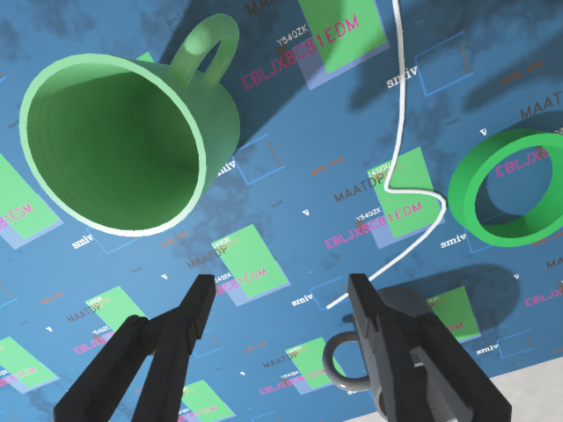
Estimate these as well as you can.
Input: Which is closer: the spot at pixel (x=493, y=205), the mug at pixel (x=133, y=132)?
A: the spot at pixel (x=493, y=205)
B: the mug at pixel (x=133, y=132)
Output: B
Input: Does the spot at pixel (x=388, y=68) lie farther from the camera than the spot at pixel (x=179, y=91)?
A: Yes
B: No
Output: A
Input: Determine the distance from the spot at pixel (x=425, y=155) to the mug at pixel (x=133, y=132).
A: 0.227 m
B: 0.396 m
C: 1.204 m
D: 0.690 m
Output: A
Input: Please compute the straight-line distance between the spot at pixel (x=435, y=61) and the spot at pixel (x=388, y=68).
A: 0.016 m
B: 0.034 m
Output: B
